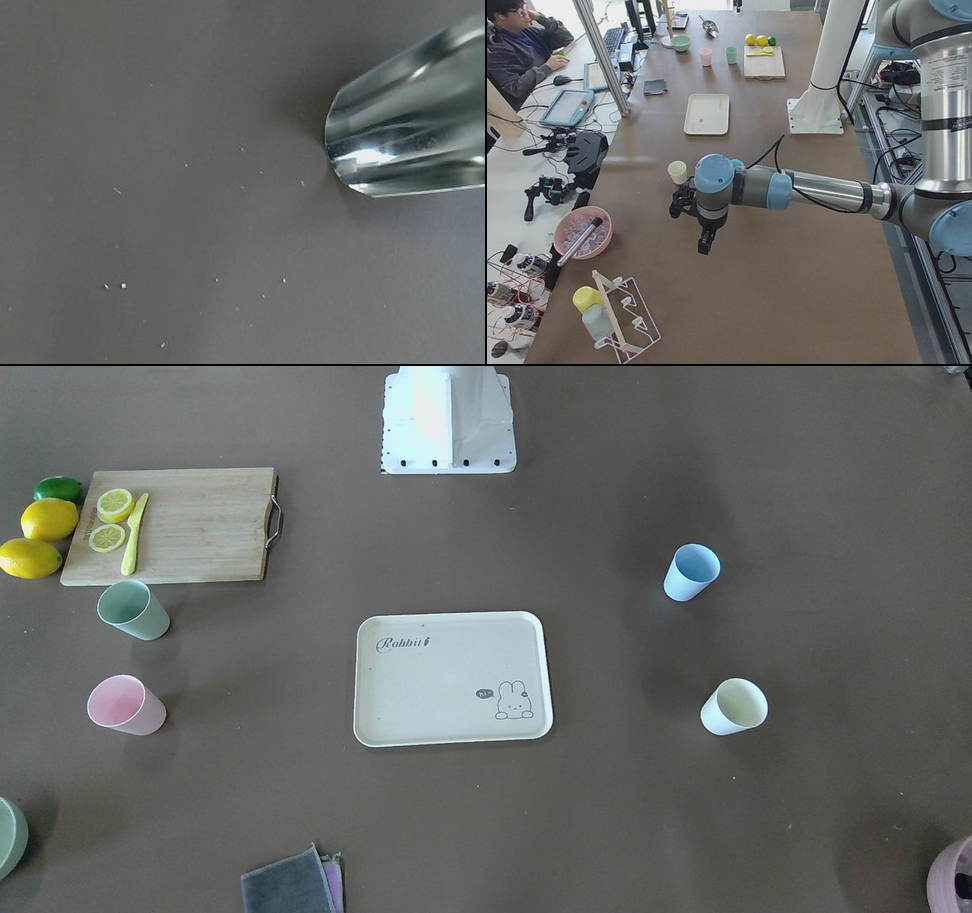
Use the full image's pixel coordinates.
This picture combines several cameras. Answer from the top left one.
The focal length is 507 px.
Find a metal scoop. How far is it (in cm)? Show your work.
Pixel: (456, 104)
Edge pixels: (444, 30), (461, 189)
Span in the image = sqrt((461 - 444)**2 + (189 - 30)**2) = 160 px
Actual span ~ 9.4 cm
Depth = focal length * actual span / span in the image = 507 * 9.4 / 160 = 29.8 cm
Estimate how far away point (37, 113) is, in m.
0.334
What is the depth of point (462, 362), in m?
0.326
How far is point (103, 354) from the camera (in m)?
0.330
